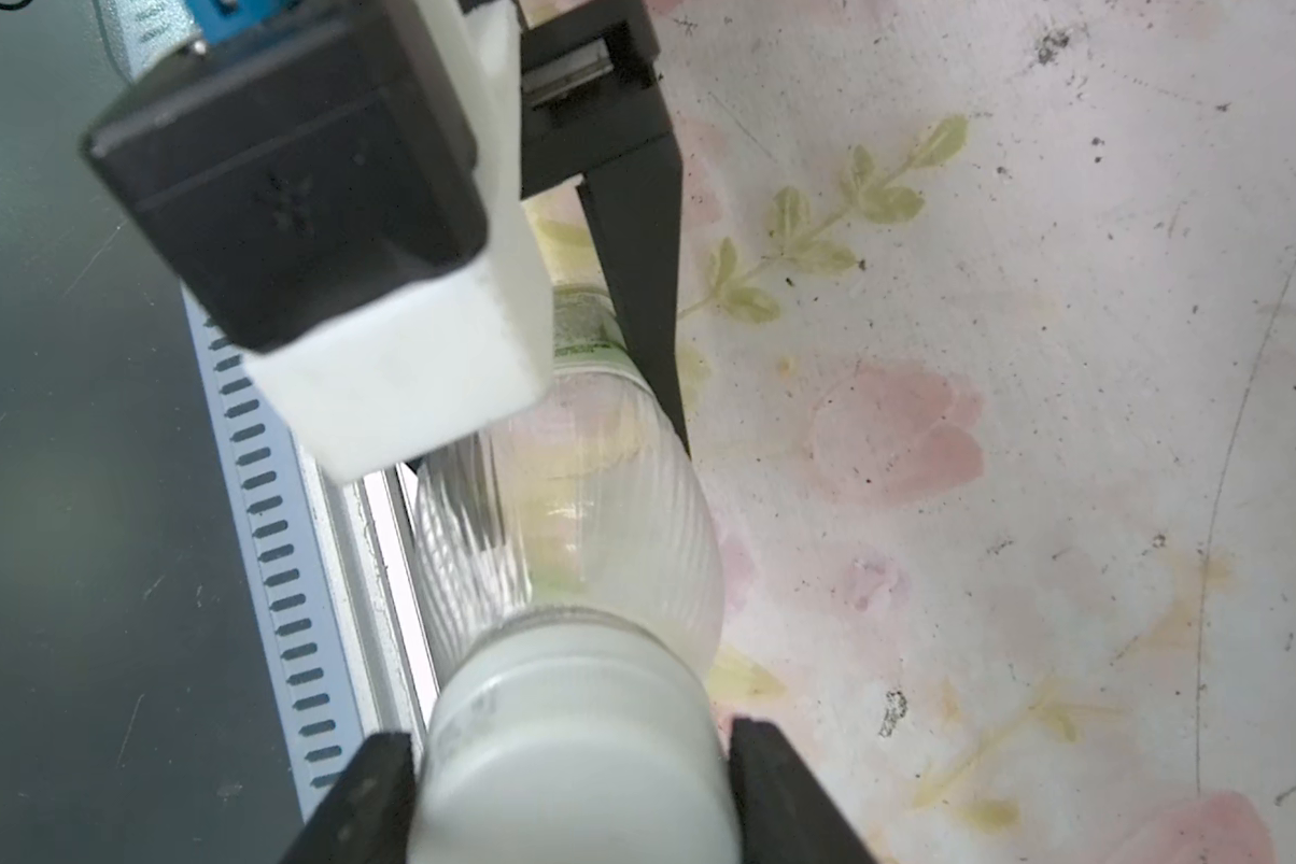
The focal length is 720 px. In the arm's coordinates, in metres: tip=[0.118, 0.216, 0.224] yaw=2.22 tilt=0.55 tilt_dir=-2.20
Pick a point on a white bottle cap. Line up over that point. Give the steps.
White bottle cap: pixel (572, 840)
Spot straight below the gripper: (654, 511)
Offset right in the picture ≈ 0.003 m
Offset up in the picture ≈ -0.001 m
Picture right, in the arm's axes = (cos(yaw), sin(yaw)) = (cos(2.22), sin(2.22)) = (-0.605, 0.797)
Picture up, in the arm's axes = (-sin(yaw), cos(yaw)) = (-0.797, -0.605)
Move = offset right * picture right + offset up * picture up = 0.003 * (-0.605, 0.797) + (-0.001) * (-0.797, -0.605) = (-0.001, 0.003) m
Goal = tip + move = (0.118, 0.216) + (-0.001, 0.003) = (0.117, 0.219) m
Distance to move = sqrt((-0.001)^2 + 0.003^2) = 0.003 m
Lined up already (within 0.02 m)? 0.003 < 0.02, so yes
